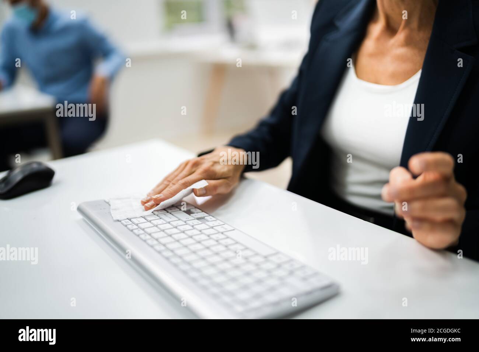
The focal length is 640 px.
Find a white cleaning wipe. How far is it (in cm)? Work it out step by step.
Pixel: (136, 207)
Endpoints: (110, 212), (207, 184)
Span in pixels = sqrt((207 - 110)^2 + (212 - 184)^2) = 101 px
Physical span: about 15.0 cm
Depth = focal length * physical span / span in pixels = 640 * 15.0 / 101 = 95.0 cm
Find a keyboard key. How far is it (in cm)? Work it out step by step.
Pixel: (249, 242)
Endpoints: (216, 226), (273, 253)
Span in pixels = sqrt((273 - 216)^2 + (253 - 226)^2) = 63 px
Physical span: about 8.3 cm
Depth = focal length * physical span / span in pixels = 640 * 8.3 / 63 = 84.3 cm
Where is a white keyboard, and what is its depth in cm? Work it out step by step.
Pixel: (230, 263)
Endpoints: (80, 211), (324, 299)
Span in pixels = sqrt((324 - 80)^2 + (299 - 211)^2) = 259 px
Physical span: about 32.1 cm
Depth = focal length * physical span / span in pixels = 640 * 32.1 / 259 = 79.3 cm
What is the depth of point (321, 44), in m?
1.25
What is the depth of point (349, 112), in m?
1.18
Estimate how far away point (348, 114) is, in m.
1.18
